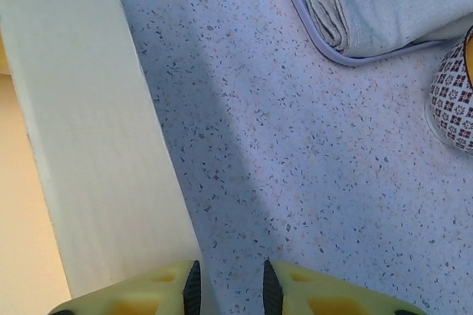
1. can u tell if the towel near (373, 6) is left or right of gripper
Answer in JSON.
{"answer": "right"}
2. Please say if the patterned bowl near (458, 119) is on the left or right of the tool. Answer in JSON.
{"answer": "right"}
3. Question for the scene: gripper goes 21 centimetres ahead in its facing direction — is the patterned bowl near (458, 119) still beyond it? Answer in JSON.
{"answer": false}
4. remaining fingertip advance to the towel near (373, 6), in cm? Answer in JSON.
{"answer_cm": 22}
